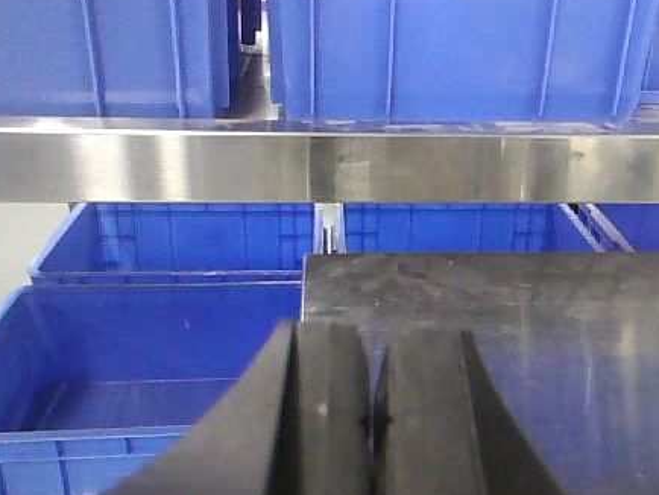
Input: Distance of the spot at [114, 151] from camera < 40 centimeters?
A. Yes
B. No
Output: B.
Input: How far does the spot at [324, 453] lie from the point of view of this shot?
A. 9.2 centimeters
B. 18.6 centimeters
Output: A.
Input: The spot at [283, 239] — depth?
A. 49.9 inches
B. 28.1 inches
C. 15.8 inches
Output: A.
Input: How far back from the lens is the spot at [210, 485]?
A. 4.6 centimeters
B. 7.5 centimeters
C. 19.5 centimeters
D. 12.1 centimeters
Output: B.
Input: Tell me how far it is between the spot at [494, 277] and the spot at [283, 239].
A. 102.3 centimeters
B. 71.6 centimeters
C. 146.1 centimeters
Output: B.
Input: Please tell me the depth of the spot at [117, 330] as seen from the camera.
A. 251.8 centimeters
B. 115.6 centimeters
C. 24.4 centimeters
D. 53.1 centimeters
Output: B.
